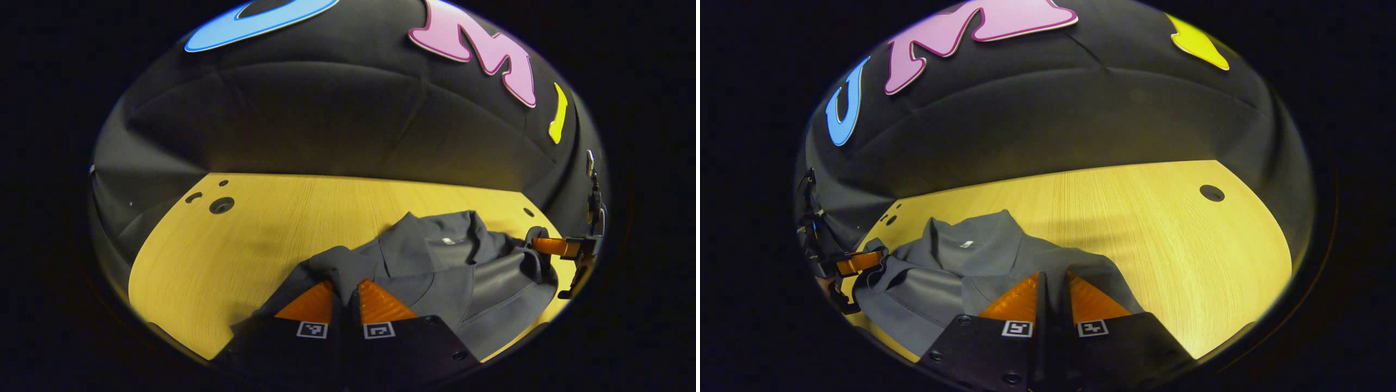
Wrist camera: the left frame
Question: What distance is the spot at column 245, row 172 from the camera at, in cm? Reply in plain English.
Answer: Roughly 35.9 cm.

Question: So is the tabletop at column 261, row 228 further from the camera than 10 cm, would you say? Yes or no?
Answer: Yes

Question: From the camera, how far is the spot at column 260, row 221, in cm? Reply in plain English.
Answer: Estimated at 25.3 cm.

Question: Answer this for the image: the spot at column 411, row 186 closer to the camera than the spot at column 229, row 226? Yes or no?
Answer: No

